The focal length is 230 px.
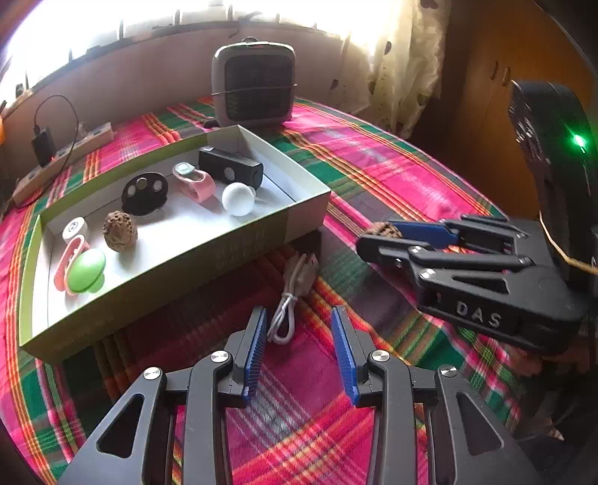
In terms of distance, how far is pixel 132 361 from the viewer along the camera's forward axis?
98 mm

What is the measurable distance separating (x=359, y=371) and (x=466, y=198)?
316mm

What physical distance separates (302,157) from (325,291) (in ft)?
0.572

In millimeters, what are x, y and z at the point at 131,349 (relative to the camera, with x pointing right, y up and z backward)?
(-100, -57, -102)

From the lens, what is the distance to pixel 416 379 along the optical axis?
2.54 inches

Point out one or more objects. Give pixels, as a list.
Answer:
- coiled white cable (290,299)

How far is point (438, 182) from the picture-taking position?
271mm

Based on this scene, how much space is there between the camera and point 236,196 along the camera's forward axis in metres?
0.162

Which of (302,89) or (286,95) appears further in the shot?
(302,89)

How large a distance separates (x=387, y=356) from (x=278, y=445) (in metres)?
0.072

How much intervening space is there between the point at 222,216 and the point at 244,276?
0.194 ft

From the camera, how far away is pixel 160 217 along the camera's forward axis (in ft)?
0.546

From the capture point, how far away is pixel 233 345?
87mm

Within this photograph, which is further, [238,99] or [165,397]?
[238,99]

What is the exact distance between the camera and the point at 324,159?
0.256 m

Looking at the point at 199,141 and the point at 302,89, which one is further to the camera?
the point at 302,89

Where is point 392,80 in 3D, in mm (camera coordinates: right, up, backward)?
(318, 588, -568)

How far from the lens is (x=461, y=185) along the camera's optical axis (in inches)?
11.22
